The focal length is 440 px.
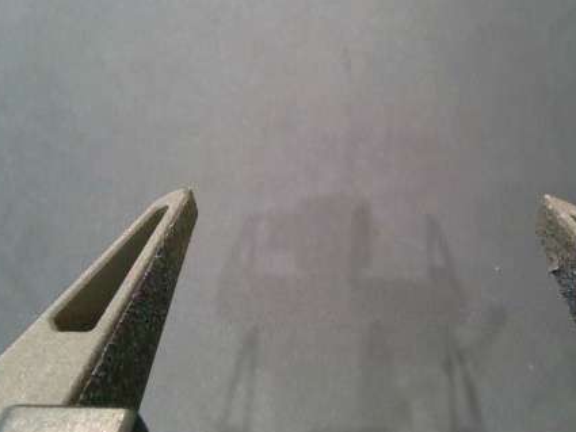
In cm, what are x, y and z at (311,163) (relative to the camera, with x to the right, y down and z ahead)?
(1.5, -3.3, 27.4)

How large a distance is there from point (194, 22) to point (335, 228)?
19.7 centimetres

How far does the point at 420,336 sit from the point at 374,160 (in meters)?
0.109

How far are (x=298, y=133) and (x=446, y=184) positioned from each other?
9.8cm

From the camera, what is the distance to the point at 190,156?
0.285 m

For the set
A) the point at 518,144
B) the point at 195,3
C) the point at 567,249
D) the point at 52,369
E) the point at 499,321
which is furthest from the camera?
the point at 195,3

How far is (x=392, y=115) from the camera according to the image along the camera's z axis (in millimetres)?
284

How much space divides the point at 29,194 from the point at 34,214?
0.052 feet

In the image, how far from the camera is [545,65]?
289 mm

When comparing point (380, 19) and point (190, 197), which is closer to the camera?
point (190, 197)

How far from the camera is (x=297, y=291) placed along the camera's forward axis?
0.242 meters

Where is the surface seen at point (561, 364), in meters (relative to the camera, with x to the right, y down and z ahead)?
(0.140, 0.076, 0.211)

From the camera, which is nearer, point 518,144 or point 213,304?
point 213,304

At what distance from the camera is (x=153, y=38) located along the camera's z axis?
331mm

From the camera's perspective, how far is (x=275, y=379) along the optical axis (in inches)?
8.82

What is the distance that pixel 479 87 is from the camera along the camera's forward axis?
0.286 meters

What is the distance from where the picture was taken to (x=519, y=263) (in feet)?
0.767

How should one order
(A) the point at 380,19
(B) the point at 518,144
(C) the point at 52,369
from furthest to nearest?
(A) the point at 380,19 > (B) the point at 518,144 > (C) the point at 52,369

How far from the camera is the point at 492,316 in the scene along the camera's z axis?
224 millimetres

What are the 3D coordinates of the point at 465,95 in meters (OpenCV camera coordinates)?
(0.119, -0.081, 0.284)

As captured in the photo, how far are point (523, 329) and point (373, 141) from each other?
140mm

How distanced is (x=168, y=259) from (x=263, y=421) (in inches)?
5.67

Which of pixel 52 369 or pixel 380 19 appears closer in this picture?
pixel 52 369
